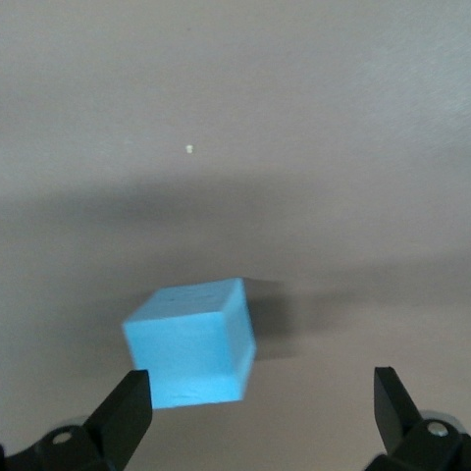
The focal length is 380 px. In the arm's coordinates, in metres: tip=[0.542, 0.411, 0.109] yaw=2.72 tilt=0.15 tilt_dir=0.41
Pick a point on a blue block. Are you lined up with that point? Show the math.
Blue block: pixel (188, 336)
Spot straight below the gripper: (287, 285)
Offset right in the image: about -0.047 m
Offset up in the image: about -0.002 m
Image right, in the arm's axes = (cos(yaw), sin(yaw)) = (cos(2.72), sin(2.72)) = (-0.912, 0.409)
Image up, in the arm's axes = (-sin(yaw), cos(yaw)) = (-0.409, -0.912)
Move = offset right * image right + offset up * image up = -0.047 * (-0.912, 0.409) + (-0.002) * (-0.409, -0.912) = (0.044, -0.017) m
Target = tip + move = (0.542, 0.411) + (0.044, -0.017) = (0.586, 0.394) m
Length of the move = sqrt(0.044^2 + (-0.017)^2) = 0.047 m
Lined up (within 0.02 m)? 0.047 >= 0.02, so no
